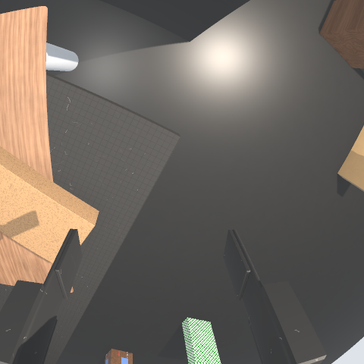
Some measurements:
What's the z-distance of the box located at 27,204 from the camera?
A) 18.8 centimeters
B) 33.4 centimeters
B
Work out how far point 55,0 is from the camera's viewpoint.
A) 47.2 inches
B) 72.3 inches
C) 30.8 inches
C
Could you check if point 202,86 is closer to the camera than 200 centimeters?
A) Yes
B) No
A
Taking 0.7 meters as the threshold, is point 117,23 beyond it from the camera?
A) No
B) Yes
B
